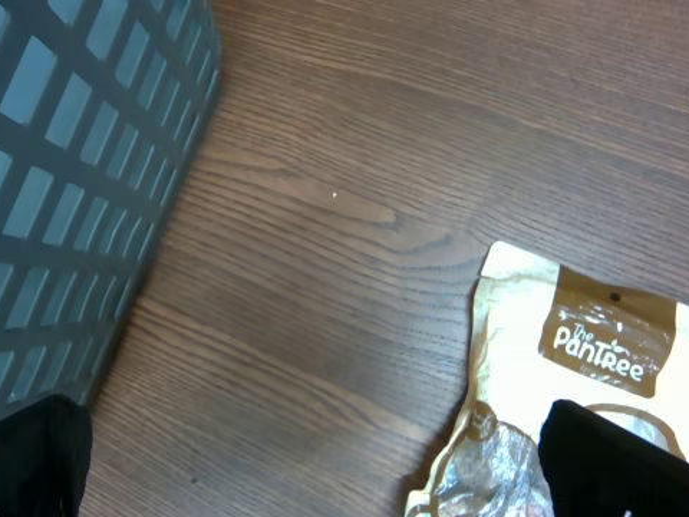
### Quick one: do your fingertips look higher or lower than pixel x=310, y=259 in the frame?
lower

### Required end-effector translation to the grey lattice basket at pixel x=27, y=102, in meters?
0.091 m left; 0.051 m up; 0.088 m forward

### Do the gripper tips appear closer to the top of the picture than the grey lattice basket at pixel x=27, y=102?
no

